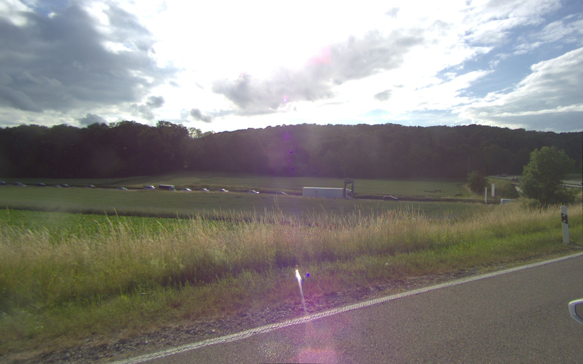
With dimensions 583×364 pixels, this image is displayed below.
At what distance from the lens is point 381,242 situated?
7.33 meters

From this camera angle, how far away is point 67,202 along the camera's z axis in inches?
1517

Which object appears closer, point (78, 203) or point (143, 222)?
point (143, 222)

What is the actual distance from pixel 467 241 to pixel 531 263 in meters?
2.07

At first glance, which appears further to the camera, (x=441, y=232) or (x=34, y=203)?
(x=34, y=203)

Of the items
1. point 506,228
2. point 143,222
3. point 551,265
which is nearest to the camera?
point 551,265

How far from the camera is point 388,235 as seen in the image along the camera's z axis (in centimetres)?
726

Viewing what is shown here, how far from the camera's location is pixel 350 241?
6792 mm

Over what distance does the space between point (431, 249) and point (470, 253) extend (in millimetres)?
810

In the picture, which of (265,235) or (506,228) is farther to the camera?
(506,228)

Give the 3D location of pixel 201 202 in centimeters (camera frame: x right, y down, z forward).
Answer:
(-2108, 392, 6807)

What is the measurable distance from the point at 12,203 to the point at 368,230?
50.4m

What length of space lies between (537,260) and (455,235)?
2.43m

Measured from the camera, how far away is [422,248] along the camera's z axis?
6.63 metres

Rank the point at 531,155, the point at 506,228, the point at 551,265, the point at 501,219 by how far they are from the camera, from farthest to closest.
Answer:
the point at 531,155 → the point at 501,219 → the point at 506,228 → the point at 551,265

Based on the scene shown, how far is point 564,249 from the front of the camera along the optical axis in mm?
7558

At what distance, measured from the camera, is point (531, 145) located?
126ft

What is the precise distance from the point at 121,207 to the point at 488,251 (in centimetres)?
3700

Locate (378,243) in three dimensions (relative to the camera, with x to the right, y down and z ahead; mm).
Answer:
(2048, 1376, 7210)

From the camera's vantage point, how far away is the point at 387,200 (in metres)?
75.1

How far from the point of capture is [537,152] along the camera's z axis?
37842 millimetres

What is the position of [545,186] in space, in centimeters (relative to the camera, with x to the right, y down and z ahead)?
(3089, 24, 3669)

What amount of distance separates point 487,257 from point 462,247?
680mm
